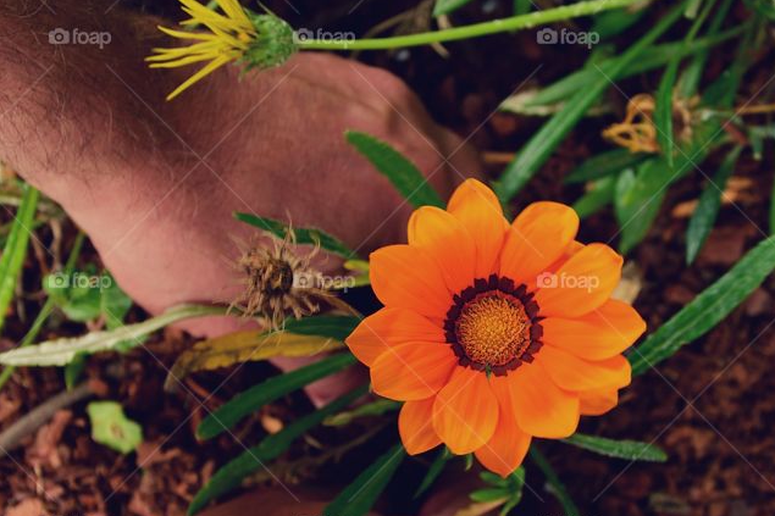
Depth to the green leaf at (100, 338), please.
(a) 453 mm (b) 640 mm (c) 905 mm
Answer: a
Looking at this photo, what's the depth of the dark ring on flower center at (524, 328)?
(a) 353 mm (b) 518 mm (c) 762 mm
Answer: a
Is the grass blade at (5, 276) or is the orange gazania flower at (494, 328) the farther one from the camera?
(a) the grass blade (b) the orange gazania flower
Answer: a
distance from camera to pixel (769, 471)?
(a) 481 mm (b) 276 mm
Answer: a
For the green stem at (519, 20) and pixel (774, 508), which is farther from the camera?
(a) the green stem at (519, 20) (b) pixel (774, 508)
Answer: b
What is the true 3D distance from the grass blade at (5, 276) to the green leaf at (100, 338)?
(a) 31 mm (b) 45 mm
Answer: b
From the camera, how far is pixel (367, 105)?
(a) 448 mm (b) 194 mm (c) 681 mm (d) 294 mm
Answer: a
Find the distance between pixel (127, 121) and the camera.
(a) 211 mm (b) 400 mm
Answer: b
